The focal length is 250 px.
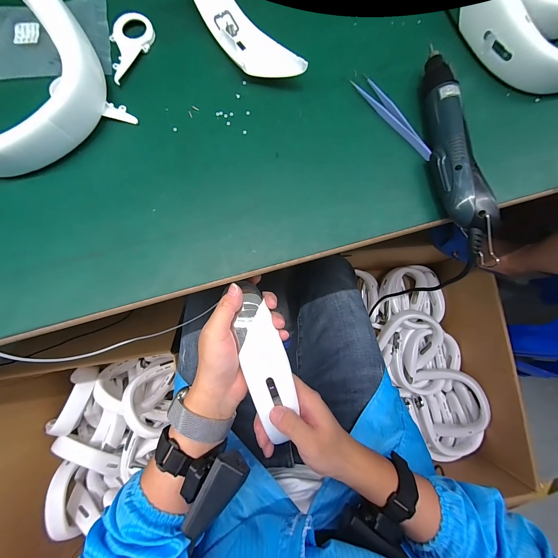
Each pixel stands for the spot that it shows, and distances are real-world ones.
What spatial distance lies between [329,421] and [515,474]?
0.906 metres

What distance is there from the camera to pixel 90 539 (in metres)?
0.231

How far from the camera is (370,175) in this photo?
0.281 metres

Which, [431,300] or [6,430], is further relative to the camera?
[431,300]

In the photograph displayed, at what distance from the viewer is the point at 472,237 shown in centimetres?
26.1

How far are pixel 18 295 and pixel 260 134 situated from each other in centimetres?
30.7

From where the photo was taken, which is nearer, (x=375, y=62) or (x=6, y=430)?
(x=375, y=62)

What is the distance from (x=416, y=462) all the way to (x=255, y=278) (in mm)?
364

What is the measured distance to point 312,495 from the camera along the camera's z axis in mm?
326

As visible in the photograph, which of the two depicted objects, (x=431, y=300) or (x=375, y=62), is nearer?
(x=375, y=62)

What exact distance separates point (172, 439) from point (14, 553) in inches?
30.24

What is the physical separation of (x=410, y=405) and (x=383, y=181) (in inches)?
35.56

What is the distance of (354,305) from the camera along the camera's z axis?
0.491m

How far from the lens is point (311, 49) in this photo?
0.310 metres

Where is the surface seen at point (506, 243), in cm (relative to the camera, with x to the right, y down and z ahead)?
(93.8, -14.7, 104.9)

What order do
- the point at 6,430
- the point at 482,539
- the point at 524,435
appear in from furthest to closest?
the point at 524,435, the point at 6,430, the point at 482,539

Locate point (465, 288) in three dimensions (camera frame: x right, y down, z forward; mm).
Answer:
(669, 36, 912)

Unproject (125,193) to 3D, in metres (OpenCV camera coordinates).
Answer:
(-0.166, -0.093, 0.275)

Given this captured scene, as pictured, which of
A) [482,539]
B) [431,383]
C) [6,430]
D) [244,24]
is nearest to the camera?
[482,539]

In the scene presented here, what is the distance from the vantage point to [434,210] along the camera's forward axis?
0.282m

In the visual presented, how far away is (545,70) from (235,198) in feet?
1.230

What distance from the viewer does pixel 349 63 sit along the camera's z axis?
12.20 inches

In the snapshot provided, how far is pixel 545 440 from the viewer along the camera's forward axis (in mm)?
1080
